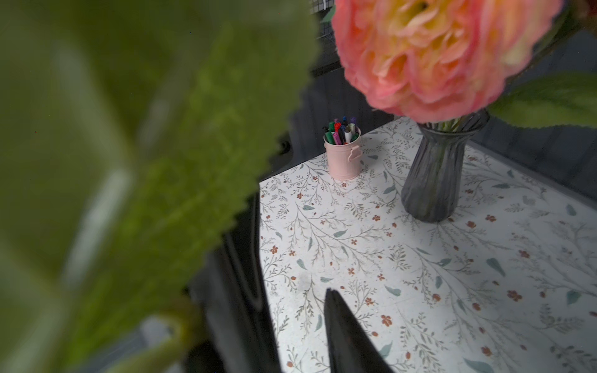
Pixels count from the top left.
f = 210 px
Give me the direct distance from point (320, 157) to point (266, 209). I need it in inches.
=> 9.5 in
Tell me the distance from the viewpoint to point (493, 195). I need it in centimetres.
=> 45.3 cm
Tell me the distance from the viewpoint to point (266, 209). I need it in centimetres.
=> 59.7 cm
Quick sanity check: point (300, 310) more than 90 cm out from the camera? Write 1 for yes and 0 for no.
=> 0
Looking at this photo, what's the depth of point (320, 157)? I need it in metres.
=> 0.692 m
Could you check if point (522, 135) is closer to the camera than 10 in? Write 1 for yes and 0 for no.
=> 0
